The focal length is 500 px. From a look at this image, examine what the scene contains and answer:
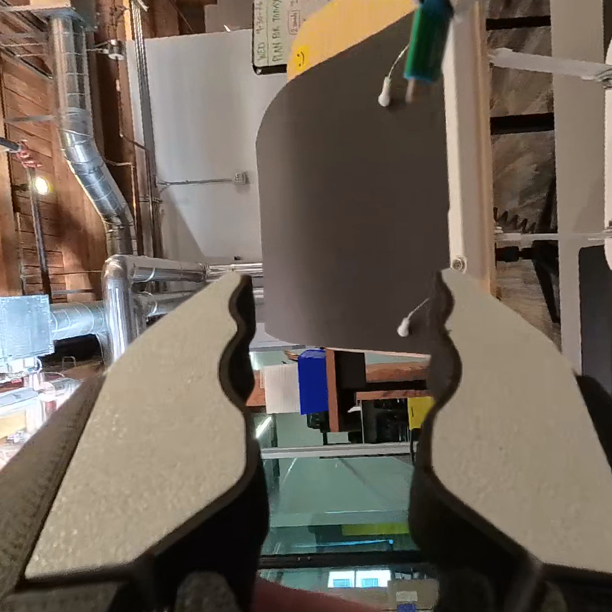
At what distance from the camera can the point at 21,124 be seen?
4.019m

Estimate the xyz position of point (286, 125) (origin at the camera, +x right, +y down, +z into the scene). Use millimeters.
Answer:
(-19, -202, 576)

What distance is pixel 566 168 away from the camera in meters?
0.590

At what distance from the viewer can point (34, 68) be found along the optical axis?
407.9 centimetres

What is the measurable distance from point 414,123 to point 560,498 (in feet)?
1.299

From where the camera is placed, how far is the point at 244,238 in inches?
192.49

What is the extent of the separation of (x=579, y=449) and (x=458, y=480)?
2.1 centimetres

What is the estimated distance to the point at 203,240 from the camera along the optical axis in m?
4.943

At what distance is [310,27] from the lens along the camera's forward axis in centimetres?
51.9

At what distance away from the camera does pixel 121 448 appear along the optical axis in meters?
0.078

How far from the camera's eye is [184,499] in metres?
0.070

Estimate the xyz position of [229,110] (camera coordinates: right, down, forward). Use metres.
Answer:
(-0.694, -1.824, 4.843)

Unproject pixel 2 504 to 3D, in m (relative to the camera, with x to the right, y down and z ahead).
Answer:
(-0.041, 0.027, 0.071)

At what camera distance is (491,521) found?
0.209 feet
